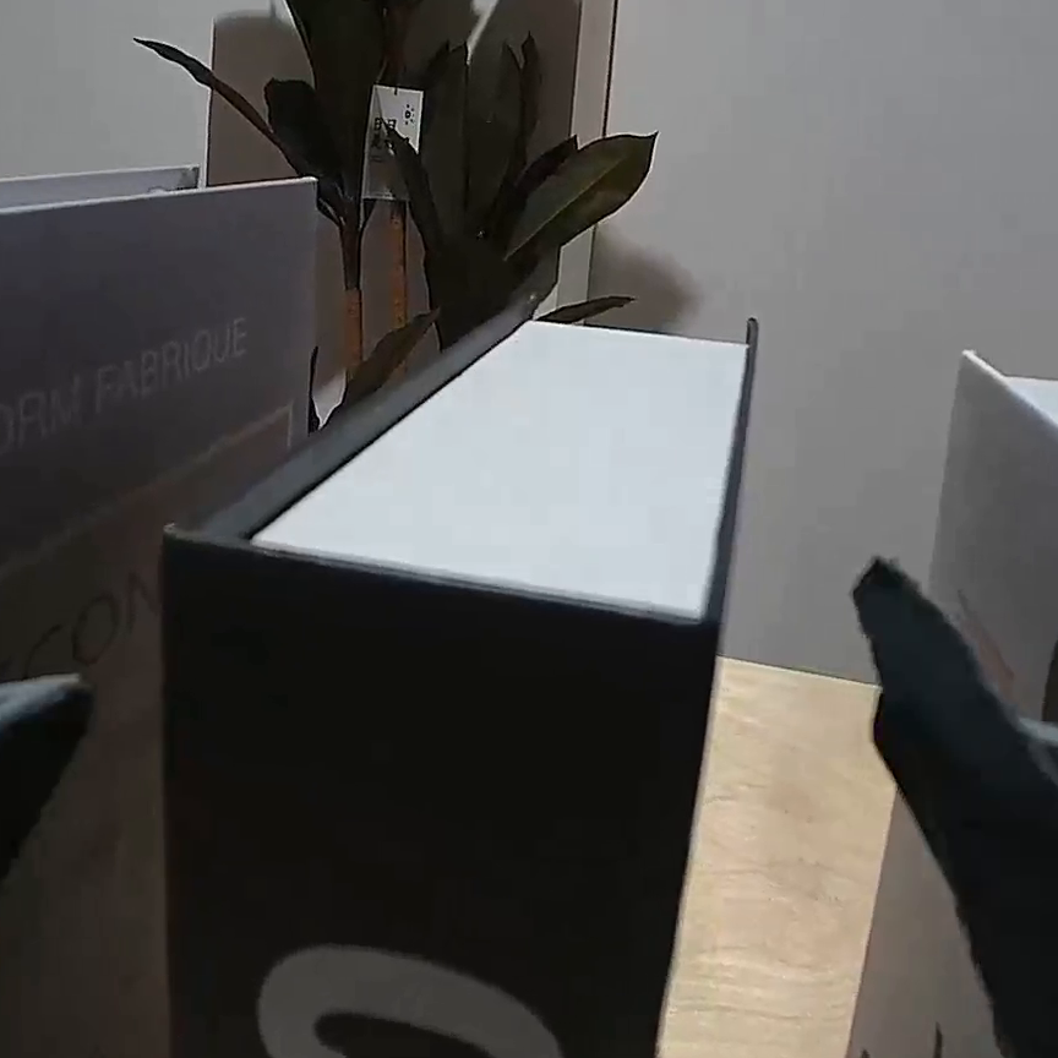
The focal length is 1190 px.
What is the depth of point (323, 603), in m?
0.096
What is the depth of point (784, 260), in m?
1.583
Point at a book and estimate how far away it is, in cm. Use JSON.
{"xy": [442, 650], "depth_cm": 9.4}
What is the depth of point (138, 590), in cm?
19.3
